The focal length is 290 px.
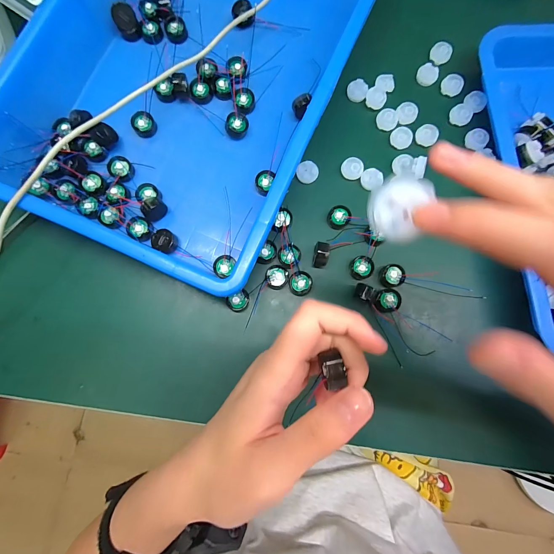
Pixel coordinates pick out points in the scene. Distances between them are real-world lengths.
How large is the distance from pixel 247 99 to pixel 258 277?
0.173 m

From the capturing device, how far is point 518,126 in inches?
11.54

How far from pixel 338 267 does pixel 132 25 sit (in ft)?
1.022

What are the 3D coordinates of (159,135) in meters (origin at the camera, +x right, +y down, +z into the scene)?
(-0.116, -0.140, 0.290)

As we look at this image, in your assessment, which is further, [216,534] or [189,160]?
[189,160]

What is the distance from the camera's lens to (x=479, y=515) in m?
1.098

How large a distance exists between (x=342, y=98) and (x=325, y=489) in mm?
439

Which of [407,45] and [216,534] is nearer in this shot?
[216,534]

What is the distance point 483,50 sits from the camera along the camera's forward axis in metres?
0.287

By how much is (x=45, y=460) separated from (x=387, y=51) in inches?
51.01

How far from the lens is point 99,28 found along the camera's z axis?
28.3cm

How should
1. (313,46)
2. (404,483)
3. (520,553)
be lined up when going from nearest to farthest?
(313,46), (404,483), (520,553)

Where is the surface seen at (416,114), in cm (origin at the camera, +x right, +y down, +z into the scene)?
(14.1, -16.5, 29.8)

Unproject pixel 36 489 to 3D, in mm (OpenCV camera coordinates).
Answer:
(-735, 651, 901)

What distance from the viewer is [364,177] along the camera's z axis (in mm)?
287

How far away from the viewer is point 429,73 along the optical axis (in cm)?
30.9

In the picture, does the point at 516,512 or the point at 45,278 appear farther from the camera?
the point at 516,512

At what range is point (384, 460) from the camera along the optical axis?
1.278ft

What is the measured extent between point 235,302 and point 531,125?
0.334 metres

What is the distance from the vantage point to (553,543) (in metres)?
0.913

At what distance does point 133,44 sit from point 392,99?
0.910 feet

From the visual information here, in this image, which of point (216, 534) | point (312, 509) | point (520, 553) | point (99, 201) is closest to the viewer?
point (216, 534)

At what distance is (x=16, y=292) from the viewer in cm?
26.9
